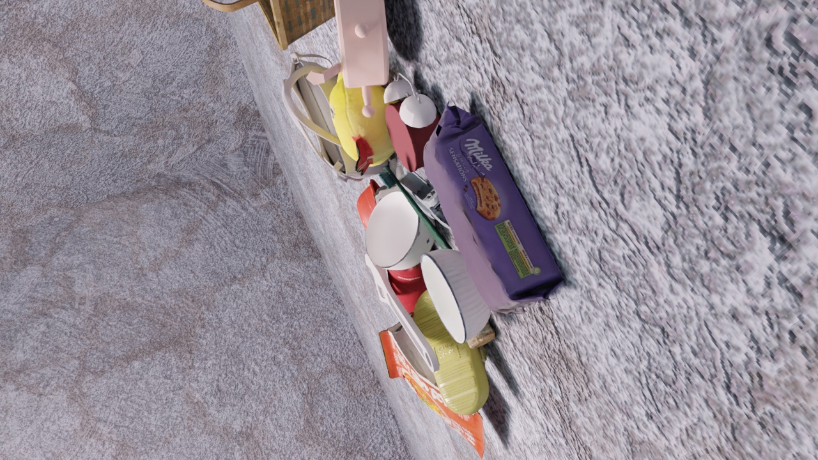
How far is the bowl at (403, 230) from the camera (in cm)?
84.4
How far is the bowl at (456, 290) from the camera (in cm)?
71.8
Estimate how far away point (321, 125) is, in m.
0.810
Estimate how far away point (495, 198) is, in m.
0.543
